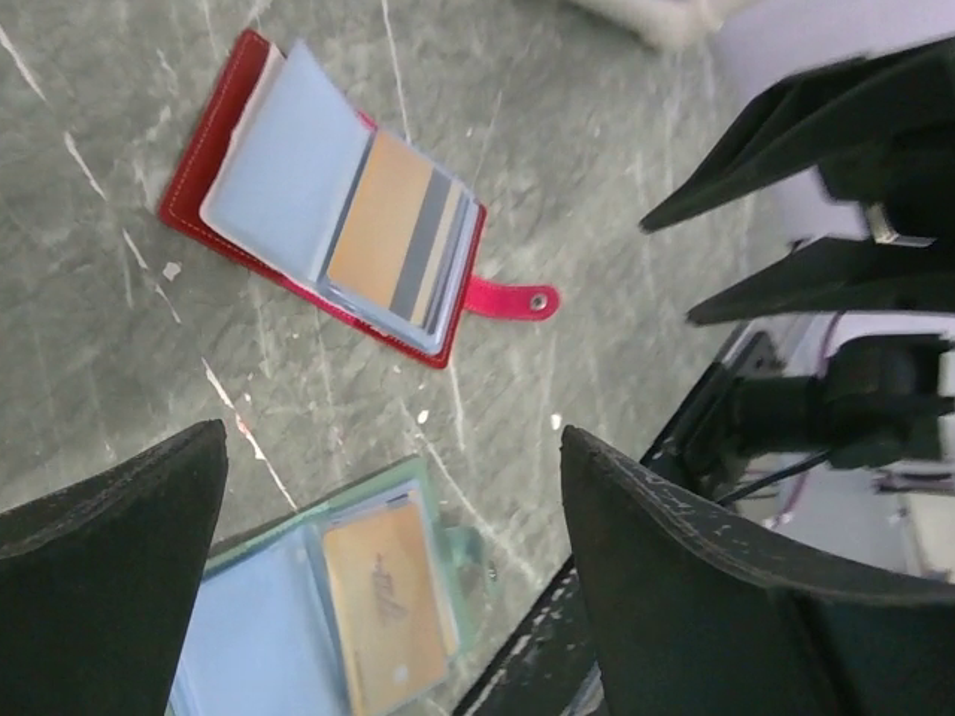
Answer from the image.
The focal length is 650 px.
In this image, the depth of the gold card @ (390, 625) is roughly 30 cm.
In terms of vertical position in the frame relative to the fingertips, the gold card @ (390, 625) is further down.
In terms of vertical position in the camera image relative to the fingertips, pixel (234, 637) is further down.
